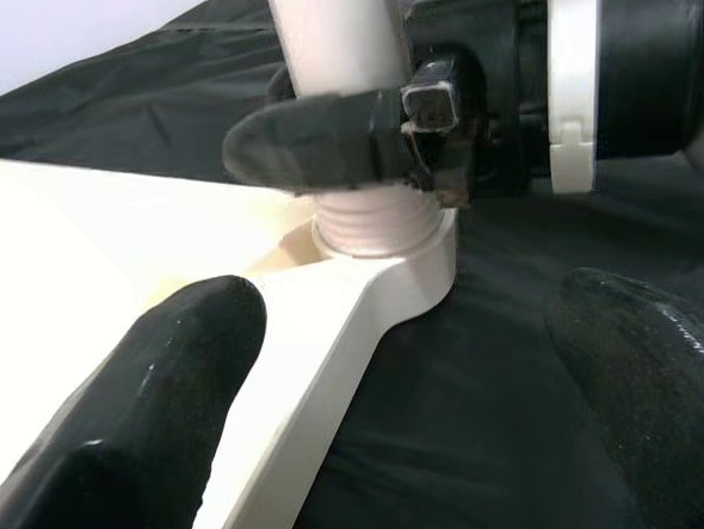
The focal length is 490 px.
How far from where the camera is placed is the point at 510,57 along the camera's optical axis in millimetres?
110

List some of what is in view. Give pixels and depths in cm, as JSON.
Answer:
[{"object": "tabletop", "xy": [383, 285], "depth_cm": 17.6}]

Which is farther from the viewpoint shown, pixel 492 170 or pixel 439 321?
pixel 439 321

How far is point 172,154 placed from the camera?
0.35 metres

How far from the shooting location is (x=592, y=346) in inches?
3.22

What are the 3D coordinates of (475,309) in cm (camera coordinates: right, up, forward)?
(5.0, -1.8, 19.4)

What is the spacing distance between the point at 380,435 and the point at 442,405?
0.02m

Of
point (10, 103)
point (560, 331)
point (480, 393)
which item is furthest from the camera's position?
point (10, 103)

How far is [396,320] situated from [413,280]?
2.0cm

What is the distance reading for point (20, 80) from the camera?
1.534ft

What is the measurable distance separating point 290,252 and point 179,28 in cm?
53.5

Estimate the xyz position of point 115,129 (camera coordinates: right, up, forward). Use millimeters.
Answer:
(-201, 115, 412)

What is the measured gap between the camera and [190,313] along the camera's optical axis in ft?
0.25

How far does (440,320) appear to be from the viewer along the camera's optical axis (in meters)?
0.19

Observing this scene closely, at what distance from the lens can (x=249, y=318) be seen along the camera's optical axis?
93 mm

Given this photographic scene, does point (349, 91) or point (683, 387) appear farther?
point (349, 91)

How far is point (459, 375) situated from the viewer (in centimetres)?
17.4
